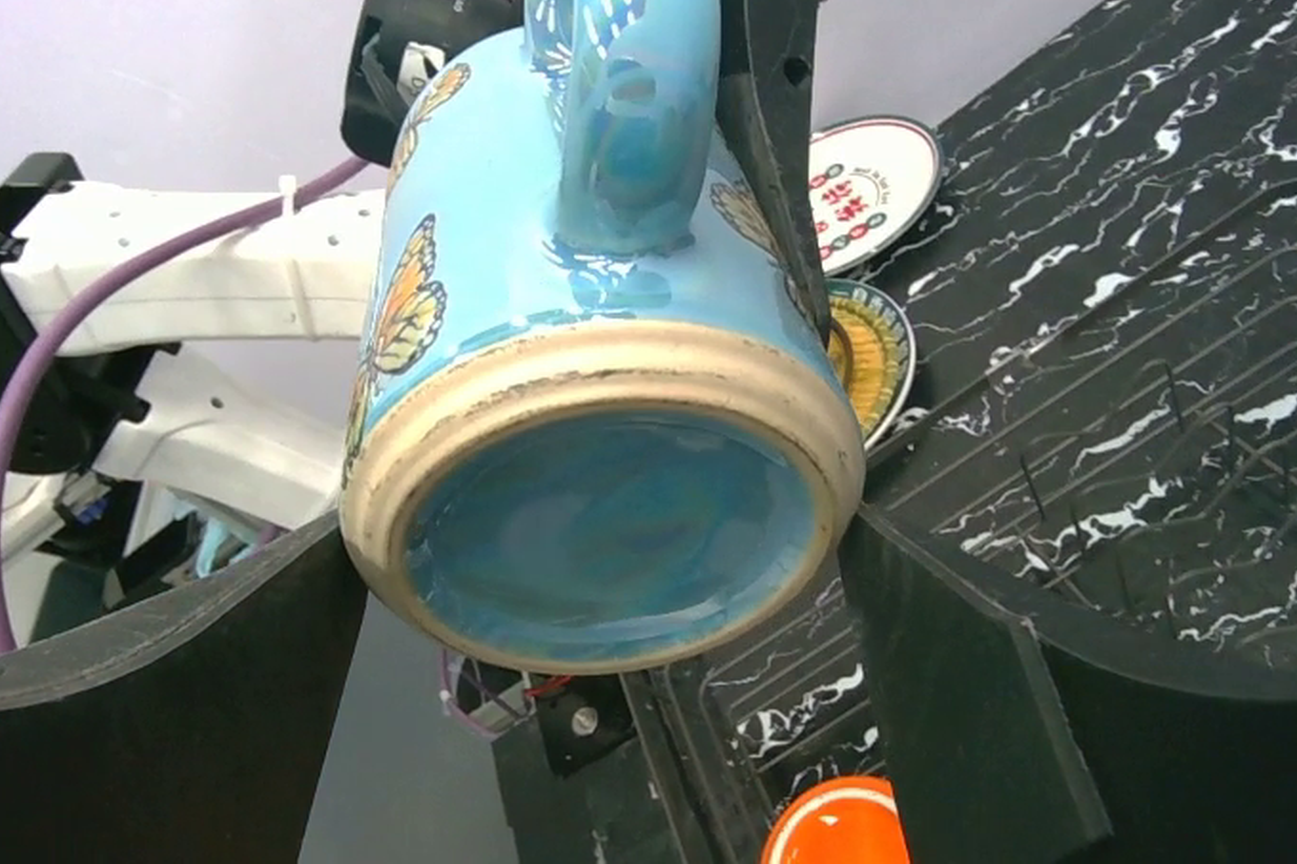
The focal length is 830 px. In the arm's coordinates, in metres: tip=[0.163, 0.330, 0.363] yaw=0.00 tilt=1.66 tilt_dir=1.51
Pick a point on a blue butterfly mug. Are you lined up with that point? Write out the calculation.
Blue butterfly mug: at (601, 483)
Going straight down, the gripper lands at: (607, 520)
Offset right in the image ≈ 0.013 m
Offset up in the image ≈ -0.014 m (as if seen from straight overhead; perspective puts the point's pixel above the landing spot)
Image right, in the arm's axes = (cos(yaw), sin(yaw)) = (cos(0.00), sin(0.00)) = (1.000, 0.000)
Image up, in the arm's axes = (-sin(yaw), cos(yaw)) = (0.000, 1.000)
Move = offset right · image right + offset up · image up = 0.013 · (1.000, 0.000) + (-0.014) · (0.000, 1.000) = (0.013, -0.014) m
Target = tip + move = (0.163, 0.330) + (0.013, -0.014) = (0.176, 0.316) m
Length of the move = √(0.013² + (-0.014)²) = 0.019 m
Lined up (within 0.02 m)? 0.019 < 0.02, so yes
